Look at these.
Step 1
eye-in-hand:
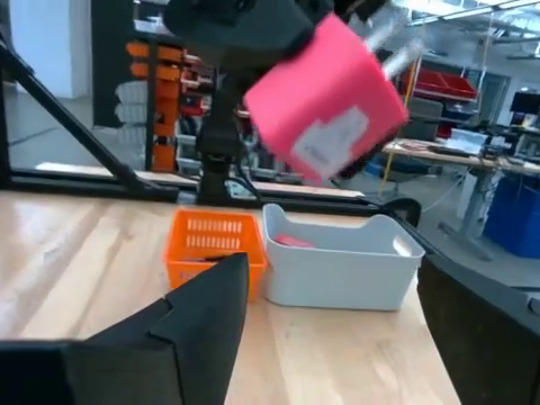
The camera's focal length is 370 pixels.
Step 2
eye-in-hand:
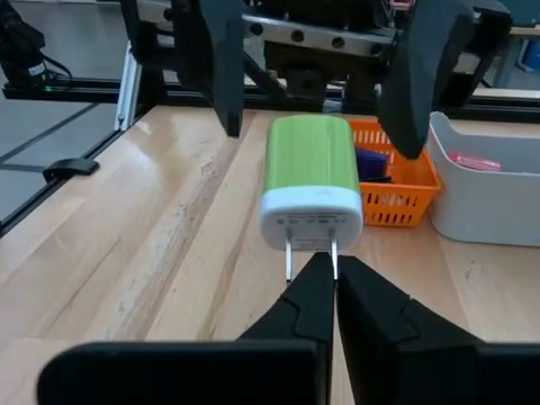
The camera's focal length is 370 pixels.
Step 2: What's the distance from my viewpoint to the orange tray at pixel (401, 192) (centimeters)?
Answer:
31 cm
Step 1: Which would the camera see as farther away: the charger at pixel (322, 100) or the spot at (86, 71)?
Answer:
The spot at (86, 71)
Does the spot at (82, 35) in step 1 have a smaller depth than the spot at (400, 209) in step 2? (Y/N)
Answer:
N
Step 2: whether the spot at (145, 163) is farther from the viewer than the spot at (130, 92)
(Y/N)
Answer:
N
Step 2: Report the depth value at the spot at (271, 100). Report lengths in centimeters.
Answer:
60 cm
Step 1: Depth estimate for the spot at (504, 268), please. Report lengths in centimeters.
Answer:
233 cm
